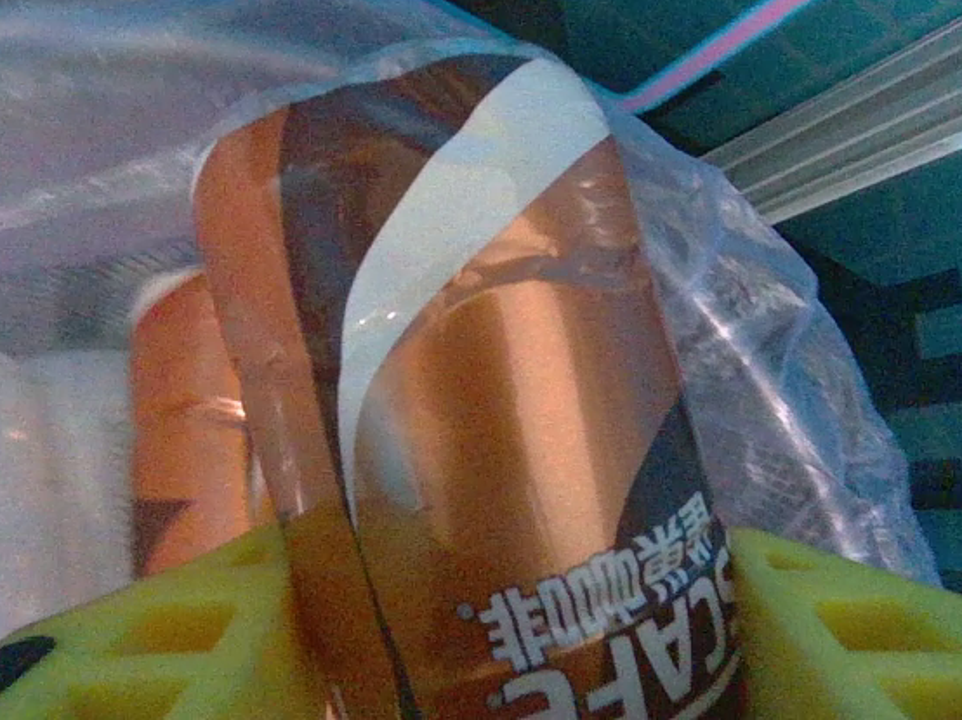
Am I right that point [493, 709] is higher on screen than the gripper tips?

Nope.

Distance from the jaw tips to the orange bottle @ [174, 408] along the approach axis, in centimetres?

3.0 cm.

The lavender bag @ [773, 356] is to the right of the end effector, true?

Yep.

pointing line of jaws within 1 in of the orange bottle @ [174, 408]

Nope.

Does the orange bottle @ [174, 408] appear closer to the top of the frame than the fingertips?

Yep.

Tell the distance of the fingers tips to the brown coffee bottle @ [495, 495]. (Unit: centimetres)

3.3 cm.

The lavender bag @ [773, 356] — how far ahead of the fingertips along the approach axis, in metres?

0.057 m.

